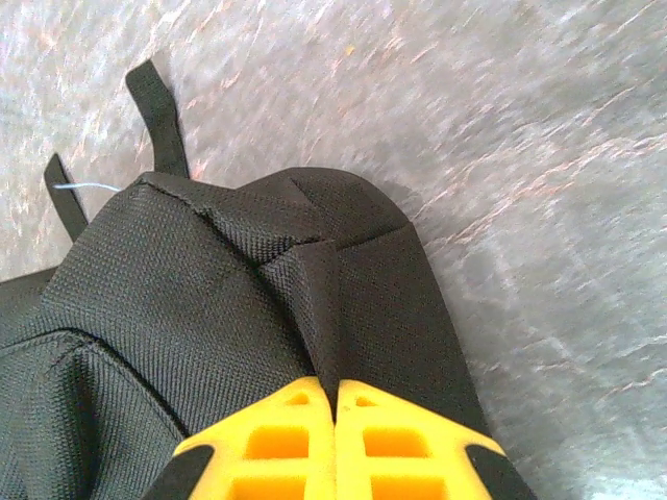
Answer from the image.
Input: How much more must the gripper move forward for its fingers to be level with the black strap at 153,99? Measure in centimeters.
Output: 19.9
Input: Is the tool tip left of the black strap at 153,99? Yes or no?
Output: no
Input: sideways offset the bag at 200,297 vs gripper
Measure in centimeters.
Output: left by 3.3
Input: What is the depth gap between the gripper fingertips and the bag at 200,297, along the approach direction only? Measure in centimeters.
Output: 1.4
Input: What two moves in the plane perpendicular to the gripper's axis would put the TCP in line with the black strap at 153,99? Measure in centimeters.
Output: left by 11.5, up by 4.5
